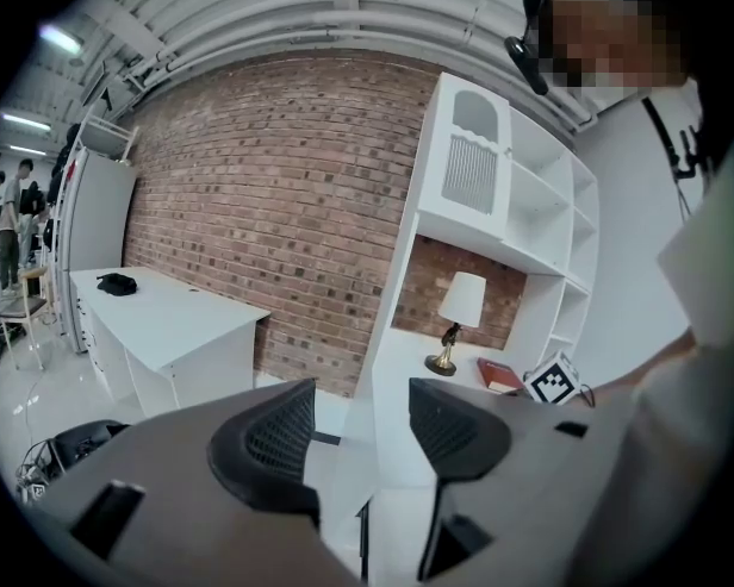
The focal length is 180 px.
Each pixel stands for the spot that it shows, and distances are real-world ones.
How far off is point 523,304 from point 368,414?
2.967 feet

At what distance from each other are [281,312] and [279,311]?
0.56 inches

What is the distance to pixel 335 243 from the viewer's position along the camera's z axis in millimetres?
810

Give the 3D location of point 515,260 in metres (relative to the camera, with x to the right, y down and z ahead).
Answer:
(0.631, -0.139, 0.636)

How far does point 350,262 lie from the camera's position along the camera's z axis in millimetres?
825

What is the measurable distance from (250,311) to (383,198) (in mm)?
840

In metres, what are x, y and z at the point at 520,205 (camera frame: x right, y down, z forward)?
(0.784, -0.445, 0.702)

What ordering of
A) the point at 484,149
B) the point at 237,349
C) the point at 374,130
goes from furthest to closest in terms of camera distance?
1. the point at 374,130
2. the point at 237,349
3. the point at 484,149

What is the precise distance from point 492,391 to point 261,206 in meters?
1.32

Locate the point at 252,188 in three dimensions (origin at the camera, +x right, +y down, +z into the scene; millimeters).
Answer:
(-600, -550, 760)

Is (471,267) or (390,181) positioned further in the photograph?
(471,267)

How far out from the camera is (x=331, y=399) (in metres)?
0.92

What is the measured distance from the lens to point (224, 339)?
1.786 feet

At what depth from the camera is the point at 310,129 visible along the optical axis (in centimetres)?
71.4

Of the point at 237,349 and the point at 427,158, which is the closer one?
the point at 427,158

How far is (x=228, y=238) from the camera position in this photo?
799 mm

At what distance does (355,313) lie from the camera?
2.830 ft

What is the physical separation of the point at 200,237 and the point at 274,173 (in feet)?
1.91

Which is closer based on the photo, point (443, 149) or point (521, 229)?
point (443, 149)

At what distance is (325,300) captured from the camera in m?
0.85

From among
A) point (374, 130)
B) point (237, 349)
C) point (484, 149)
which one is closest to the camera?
point (484, 149)

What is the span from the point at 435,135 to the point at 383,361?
0.80m

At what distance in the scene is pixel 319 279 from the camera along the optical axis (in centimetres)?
83.6
